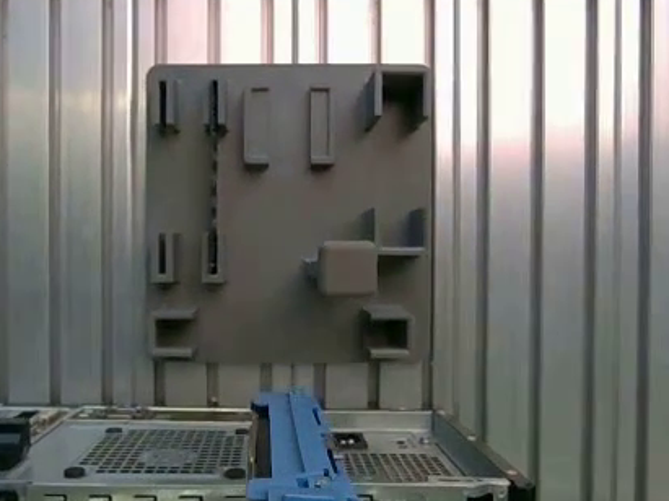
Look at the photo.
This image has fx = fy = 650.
Is the case at [163, 475] positioned on the right or on the left of the fixture plate at [292, 215], as seen in the image?

Left.

Measured from the fixture plate at [292, 215], is the case at [163, 475] up or down in the camera frame?

Down.

Would you say the fixture plate at [292, 215] is narrower than 46 cm?

Yep.

